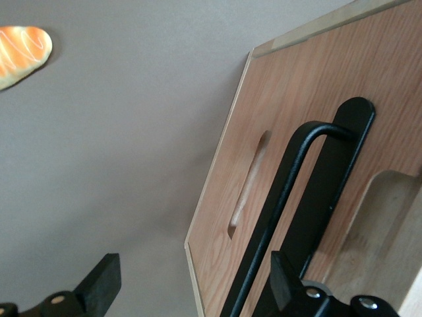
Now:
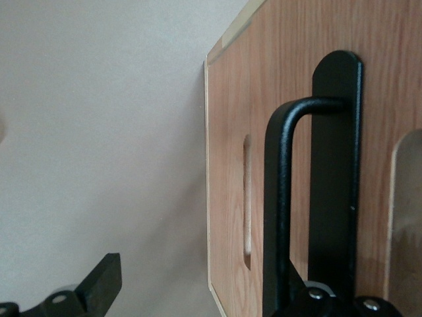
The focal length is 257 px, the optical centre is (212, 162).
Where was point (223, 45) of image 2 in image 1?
[272, 47]
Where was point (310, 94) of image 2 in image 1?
[331, 121]
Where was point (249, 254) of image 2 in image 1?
[234, 226]
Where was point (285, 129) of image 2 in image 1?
[307, 139]
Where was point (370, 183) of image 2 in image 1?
[348, 195]
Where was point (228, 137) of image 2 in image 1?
[249, 127]
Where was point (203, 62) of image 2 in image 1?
[248, 52]
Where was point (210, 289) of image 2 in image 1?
[185, 247]
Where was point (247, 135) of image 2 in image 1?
[267, 131]
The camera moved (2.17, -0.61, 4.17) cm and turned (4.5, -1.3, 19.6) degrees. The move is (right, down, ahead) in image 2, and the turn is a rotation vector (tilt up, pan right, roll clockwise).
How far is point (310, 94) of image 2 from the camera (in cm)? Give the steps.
Same point in image 1: (331, 121)
Lens distortion: small
With the camera's turn undone = (331, 121) rotated by (-4.5, 1.3, -19.6) degrees = (319, 103)
Disparity in x = 319 - 310 = 9 px, too small to triangulate
Estimated depth ≈ 13.5 cm
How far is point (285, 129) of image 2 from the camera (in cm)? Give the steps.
Same point in image 1: (307, 139)
Lens distortion: small
With the camera's turn undone = (307, 139) rotated by (-4.5, 1.3, -19.6) degrees = (303, 127)
Disparity in x = 303 - 285 = 18 px
Pixels from centre = 303 - 212 = 91 px
Depth = (focal length · move right - pixels from centre · move ahead) / disparity = (257 · 2.17 - 91 · 4.17) / 18 = (557.69 - 379.47) / 18 = 178.22 / 18 = 9.9 cm
